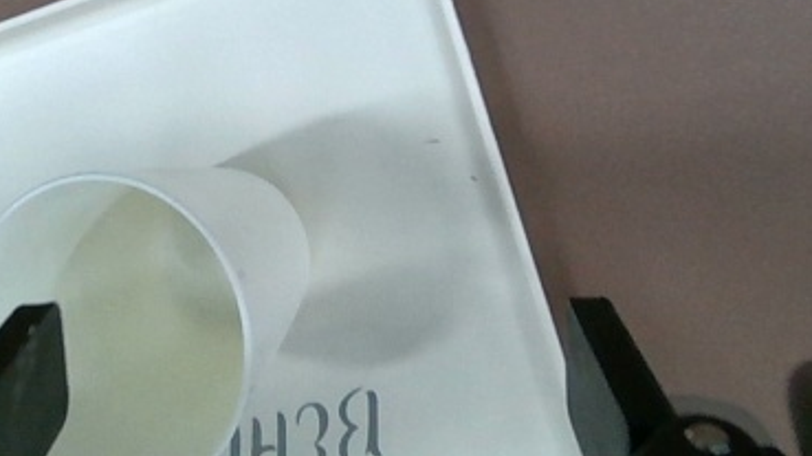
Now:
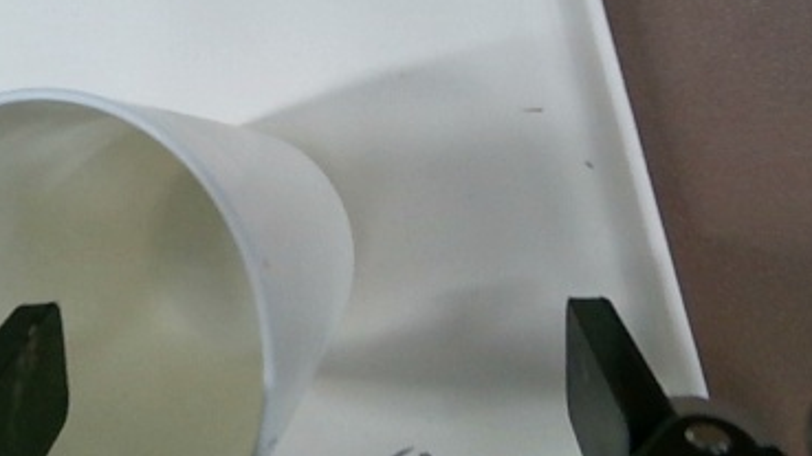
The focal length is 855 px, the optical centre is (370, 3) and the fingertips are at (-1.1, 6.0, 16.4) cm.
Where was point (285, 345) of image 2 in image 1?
[258, 323]
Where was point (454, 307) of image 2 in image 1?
[384, 285]
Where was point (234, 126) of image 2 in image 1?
[213, 167]
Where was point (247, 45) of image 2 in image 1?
[220, 103]
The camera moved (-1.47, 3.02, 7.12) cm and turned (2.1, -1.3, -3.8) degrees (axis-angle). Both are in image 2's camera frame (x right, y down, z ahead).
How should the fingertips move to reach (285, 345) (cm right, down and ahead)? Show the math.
In image 1: (258, 323)
Lens distortion: small
Without the rotation = (258, 323) rotated by (-2.1, 1.3, 3.8) degrees = (254, 351)
Disparity in x = 254 - 285 = -31 px
Pixels from centre = 254 - 370 = -116 px
Depth = (focal length · move right - pixels from centre · move ahead) / disparity = (855 · (-1.47) - (-116) · 7.12) / (-31) = (-1256.85 - (-825.92)) / (-31) = -430.93 / (-31) = 13.9 cm
Right of the camera = (x - centre x) · depth / focal length = (285 - 370) · 13.9 / 855 = -1.4 cm
Down from the camera = (y - centre y) · depth / focal length = (345 - 3) · 13.9 / 855 = 5.6 cm
From the fingertips = (right, down, depth) - fingertips = (-1.4, 5.6, 13.9) - (-1.1, 6.0, 16.4) = (-0.3, -0.4, -2.5) cm
Would closing now pinch that exact spot? yes
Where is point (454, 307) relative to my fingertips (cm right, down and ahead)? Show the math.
In image 1: (384, 285)
Lens distortion: small
Without the rotation = (384, 285) rotated by (-2.1, 1.3, 3.8) degrees = (384, 321)
Disparity in x = 384 - 454 = -70 px
Pixels from centre = 384 - 370 = 14 px
Depth = (focal length · move right - pixels from centre · move ahead) / disparity = (855 · (-1.47) - 14 · 7.12) / (-70) = (-1256.85 - 99.68) / (-70) = -1356.53 / (-70) = 19.4 cm
Right of the camera = (x - centre x) · depth / focal length = (454 - 370) · 19.4 / 855 = 1.9 cm
Down from the camera = (y - centre y) · depth / focal length = (307 - 3) · 19.4 / 855 = 6.9 cm
From the fingertips = (right, down, depth) - fingertips = (1.9, 6.9, 19.4) - (-1.1, 6.0, 16.4) = (3.0, 0.9, 3.0) cm
Would closing now pinch that exact spot? no
